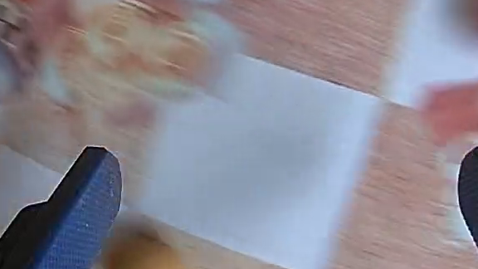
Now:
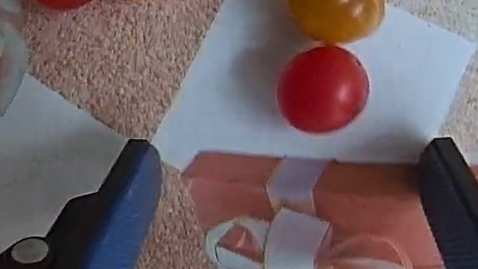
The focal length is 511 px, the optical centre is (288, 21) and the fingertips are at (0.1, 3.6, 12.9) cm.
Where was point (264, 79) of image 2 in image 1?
[469, 20]
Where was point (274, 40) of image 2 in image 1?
out of view
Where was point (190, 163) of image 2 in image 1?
[418, 99]
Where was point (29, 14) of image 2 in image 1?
[231, 0]
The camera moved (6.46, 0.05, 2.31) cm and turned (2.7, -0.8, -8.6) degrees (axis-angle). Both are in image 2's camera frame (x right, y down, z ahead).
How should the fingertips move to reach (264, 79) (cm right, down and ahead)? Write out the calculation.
Match in image 1: (469, 20)
Lens distortion: small
With the camera's turn undone = (469, 20) rotated by (-2.7, 0.8, 8.6) degrees = (474, 72)
Disparity in x = 474 - 264 = 210 px
Pixels from centre = 474 - 288 = 186 px
Depth = (focal length * move right - pixels from centre * move ahead) / disparity = (511 * 6.46 - 186 * 2.31) / 210 = (3301.06 - 429.66) / 210 = 2871.4 / 210 = 13.7 cm
Right of the camera = (x - centre x) * depth / focal length = (264 - 288) * 13.7 / 511 = -0.6 cm
Down from the camera = (y - centre y) * depth / focal length = (79 - 21) * 13.7 / 511 = 1.6 cm
Offset = (right, down, depth) - fingertips = (-0.6, 1.6, 13.7) - (0.1, 3.6, 12.9) = (-0.7, -2.0, 0.8) cm
Between the fingers? maybe
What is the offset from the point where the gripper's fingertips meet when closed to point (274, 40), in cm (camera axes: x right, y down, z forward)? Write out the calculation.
Match in image 1: out of view, so can't triangulate
Depth by eye ≈ 13.4 cm
Right of the camera = (x - centre x) * depth / focal length = (274 - 288) * 13.4 / 511 = -0.4 cm
Down from the camera = (y - centre y) * depth / focal length = (40 - 21) * 13.4 / 511 = 0.5 cm
Offset = (right, down, depth) - fingertips = (-0.4, 0.5, 13.4) - (0.1, 3.6, 12.9) = (-0.5, -3.1, 0.5) cm
Between the fingers? no
